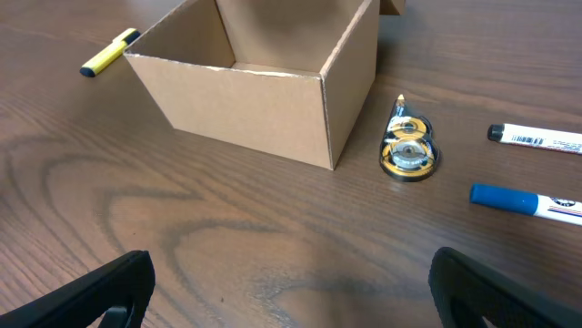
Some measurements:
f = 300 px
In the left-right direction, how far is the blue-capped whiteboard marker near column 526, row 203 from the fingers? Right: 16.2 cm.
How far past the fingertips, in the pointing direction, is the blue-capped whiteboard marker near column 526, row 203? Approximately 10.0 cm.
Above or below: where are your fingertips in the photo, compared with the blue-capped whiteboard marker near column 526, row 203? Below.
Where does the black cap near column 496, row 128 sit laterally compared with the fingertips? Right: 17.1 cm.
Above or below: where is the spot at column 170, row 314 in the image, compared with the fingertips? Below.
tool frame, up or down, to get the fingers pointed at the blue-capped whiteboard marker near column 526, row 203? Down.
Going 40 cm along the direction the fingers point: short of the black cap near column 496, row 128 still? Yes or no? No.
